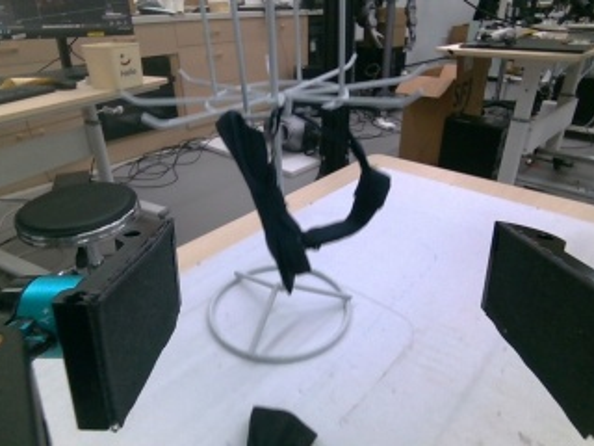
What's the length of the vector from the spot at (270, 194) to the spot at (203, 367) in cm?
Answer: Around 17.1 cm.
Compute the depth of the spot at (270, 194) in camera coordinates. Give it in cm.
Answer: It's roughly 24.4 cm from the lens.
Estimate how far from the lens the spot at (179, 26) is. Give it in cm.
Answer: Roughly 256.3 cm from the viewpoint.
For my depth test, please say which of the spot at (349, 376) and the spot at (262, 160) is the farther object.
Answer: The spot at (349, 376) is farther.
